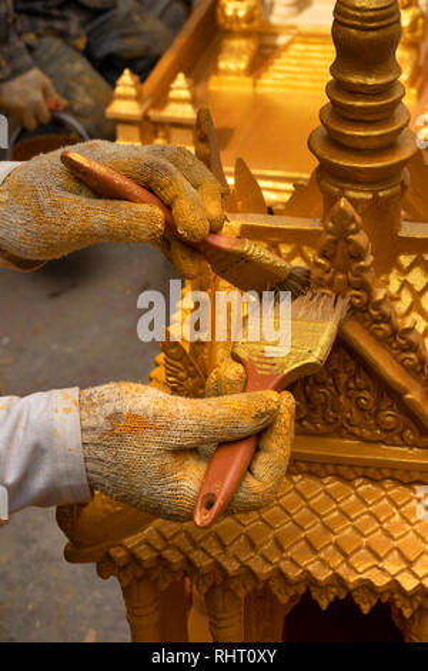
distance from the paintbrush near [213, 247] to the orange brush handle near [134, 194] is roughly 6.1cm
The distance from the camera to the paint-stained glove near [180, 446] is 84.8cm.
